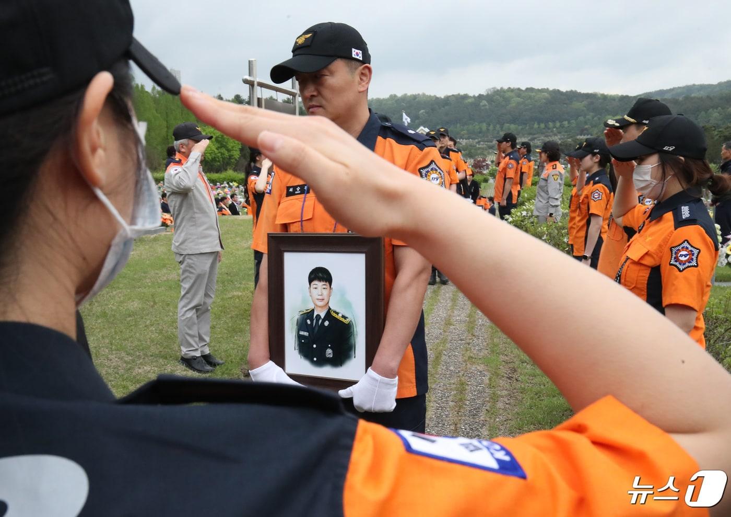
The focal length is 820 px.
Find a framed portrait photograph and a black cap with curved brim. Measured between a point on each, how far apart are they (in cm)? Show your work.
Framed portrait photograph: pixel (325, 305), depth ≈ 208.0 cm
Black cap with curved brim: pixel (321, 49), depth ≈ 220.7 cm
Gap across the image ≈ 68.3 cm
Depth gap = 220.7 - 208.0 = 12.7 cm
Total distance = sqrt(gap across the image^2 + depth gap^2) = sqrt(68.3^2 + 12.7^2) = 69.5 cm
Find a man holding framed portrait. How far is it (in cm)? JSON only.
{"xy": [301, 210], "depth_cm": 217.6}
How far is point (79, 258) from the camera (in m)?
1.05
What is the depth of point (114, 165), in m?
1.07
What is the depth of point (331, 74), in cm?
220.8
